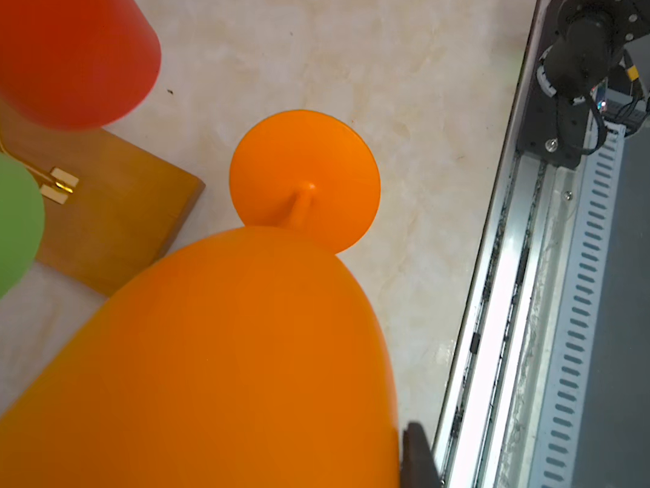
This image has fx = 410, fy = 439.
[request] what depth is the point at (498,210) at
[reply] 40.0 centimetres
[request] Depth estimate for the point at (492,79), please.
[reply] 42.7 centimetres
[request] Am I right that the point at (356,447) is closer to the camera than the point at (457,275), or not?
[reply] yes
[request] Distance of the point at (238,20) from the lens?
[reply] 45.5 centimetres
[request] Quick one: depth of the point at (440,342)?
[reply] 38.3 centimetres
